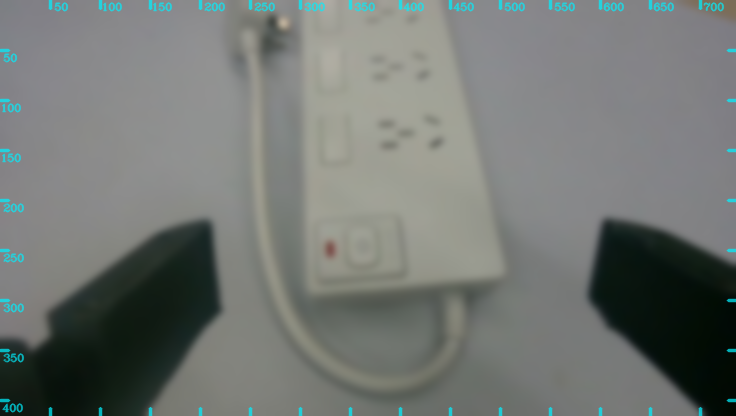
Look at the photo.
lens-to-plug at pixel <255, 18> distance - 8.8in.
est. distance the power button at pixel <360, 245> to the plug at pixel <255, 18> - 6.1in.
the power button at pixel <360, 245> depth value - 6.5in.
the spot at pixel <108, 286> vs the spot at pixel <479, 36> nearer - The spot at pixel <108, 286>.
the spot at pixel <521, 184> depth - 8.1in.
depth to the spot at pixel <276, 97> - 9.1in.
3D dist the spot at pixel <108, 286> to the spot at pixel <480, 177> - 6.1in.
